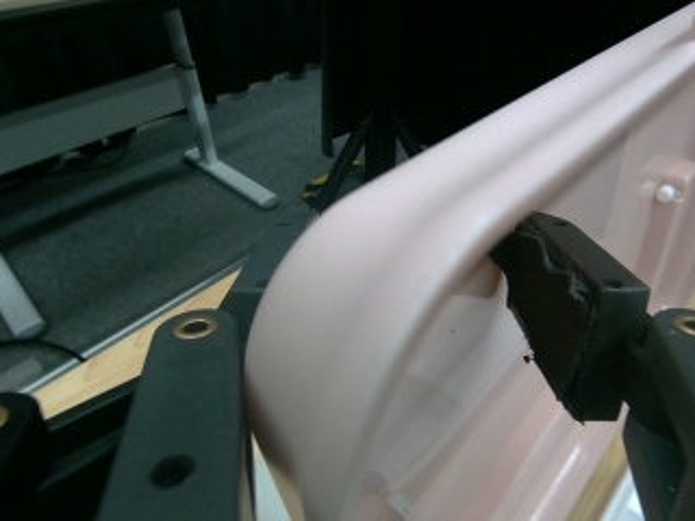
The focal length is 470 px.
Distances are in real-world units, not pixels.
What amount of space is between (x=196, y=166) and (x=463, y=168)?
6.232 feet

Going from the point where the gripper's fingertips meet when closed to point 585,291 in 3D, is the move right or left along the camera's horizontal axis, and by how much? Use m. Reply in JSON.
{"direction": "right", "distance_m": 0.026}

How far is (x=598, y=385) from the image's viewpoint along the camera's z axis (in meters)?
0.08

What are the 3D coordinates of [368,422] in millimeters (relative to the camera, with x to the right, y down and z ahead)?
(3, 23, 68)

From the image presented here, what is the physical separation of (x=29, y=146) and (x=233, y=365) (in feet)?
5.47

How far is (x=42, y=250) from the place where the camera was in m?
1.53

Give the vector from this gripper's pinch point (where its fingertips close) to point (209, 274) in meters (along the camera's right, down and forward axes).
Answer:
(-0.415, 0.046, 1.313)

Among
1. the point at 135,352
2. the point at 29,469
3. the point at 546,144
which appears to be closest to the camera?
the point at 29,469

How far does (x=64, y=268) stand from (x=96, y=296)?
0.19 m

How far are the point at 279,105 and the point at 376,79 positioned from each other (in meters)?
1.02

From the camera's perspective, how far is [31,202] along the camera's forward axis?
172.9 cm

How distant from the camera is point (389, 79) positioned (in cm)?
138.7

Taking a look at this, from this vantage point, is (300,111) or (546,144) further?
(300,111)

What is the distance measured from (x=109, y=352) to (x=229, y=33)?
2.14 meters

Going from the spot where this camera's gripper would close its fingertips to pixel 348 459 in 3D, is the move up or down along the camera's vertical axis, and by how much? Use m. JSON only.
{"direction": "down", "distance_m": 0.033}

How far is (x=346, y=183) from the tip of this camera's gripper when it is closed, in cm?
160.5

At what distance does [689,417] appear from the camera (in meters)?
0.06

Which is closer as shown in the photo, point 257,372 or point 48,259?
point 257,372

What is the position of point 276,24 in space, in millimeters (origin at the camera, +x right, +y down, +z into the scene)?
(-344, -1163, 2352)

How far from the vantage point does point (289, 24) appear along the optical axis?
2407 millimetres

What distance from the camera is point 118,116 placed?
156.8 centimetres

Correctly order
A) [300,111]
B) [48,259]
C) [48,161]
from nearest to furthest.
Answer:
[48,259] < [48,161] < [300,111]

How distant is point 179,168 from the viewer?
6.164 feet

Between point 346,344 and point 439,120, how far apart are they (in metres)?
1.36

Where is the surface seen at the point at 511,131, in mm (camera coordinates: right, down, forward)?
(37, -29, 104)

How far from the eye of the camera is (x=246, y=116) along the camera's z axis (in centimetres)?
220.9

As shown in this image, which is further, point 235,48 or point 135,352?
point 235,48
